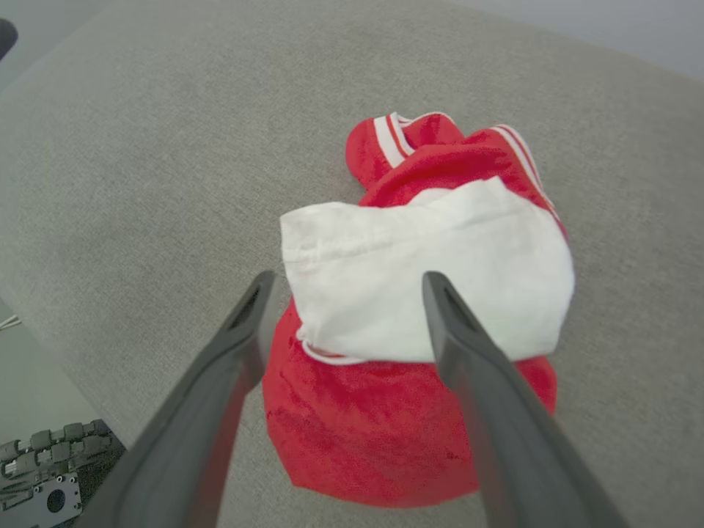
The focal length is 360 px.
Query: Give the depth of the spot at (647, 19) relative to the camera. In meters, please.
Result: Around 0.416 m.
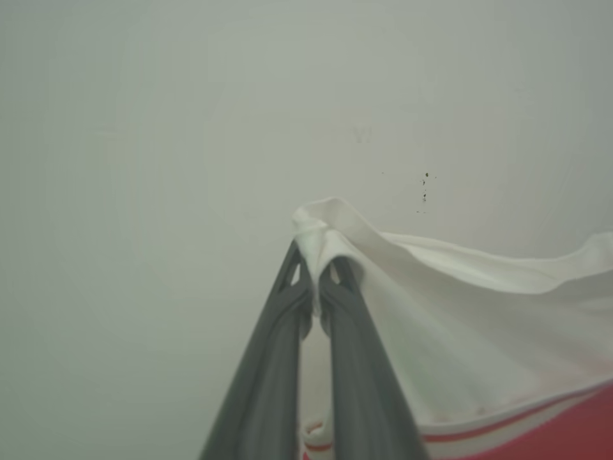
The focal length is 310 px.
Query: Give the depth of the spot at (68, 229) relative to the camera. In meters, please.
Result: Around 0.384 m.
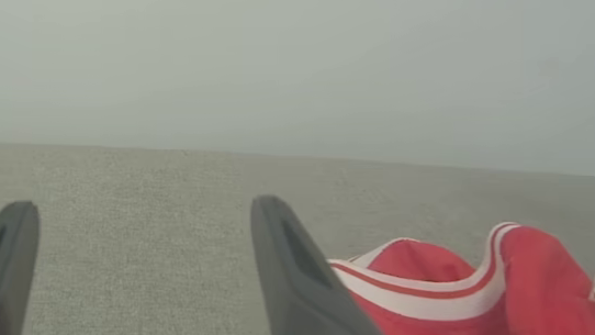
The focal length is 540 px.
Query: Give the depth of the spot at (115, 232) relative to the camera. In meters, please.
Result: Around 0.336 m.
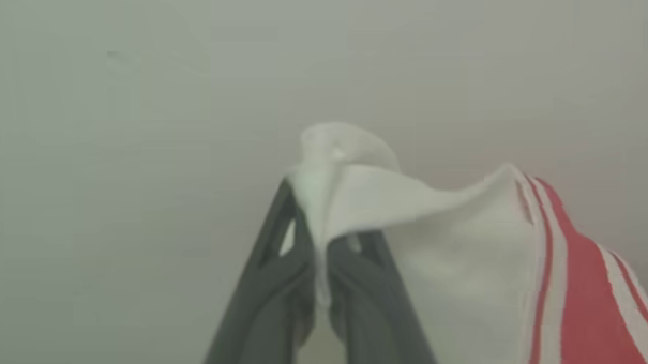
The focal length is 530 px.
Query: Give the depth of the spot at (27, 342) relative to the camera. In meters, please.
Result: Around 0.370 m.
